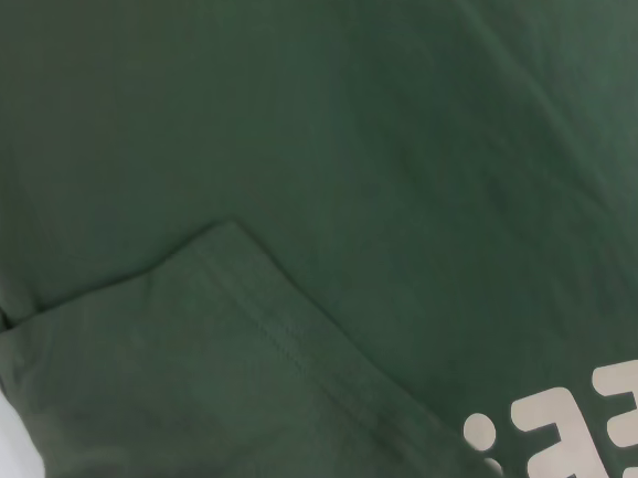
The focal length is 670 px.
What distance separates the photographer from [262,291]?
0.25 m

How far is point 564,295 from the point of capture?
28.5 centimetres

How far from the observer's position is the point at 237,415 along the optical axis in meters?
0.23

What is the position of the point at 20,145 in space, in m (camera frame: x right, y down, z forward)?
(-0.109, -0.034, 0.244)

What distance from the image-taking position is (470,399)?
0.26 metres

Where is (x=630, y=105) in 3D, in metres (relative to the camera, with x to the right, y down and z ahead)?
(0.152, -0.065, 0.335)

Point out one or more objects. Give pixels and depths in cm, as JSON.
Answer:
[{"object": "sleeve hem", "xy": [285, 320], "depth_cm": 24.7}]

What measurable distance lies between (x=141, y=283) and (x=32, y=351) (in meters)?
0.04

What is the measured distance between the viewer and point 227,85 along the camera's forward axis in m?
0.28

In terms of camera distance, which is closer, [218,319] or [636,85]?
[218,319]

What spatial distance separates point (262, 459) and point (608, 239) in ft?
0.59

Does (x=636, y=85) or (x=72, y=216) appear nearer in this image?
(x=72, y=216)

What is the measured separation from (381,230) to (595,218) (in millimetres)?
102

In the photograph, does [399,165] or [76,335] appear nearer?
[76,335]

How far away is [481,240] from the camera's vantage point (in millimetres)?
284

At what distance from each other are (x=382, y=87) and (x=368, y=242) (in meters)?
0.07

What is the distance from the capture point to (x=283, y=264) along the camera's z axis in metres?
0.26

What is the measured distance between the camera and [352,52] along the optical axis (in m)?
0.30
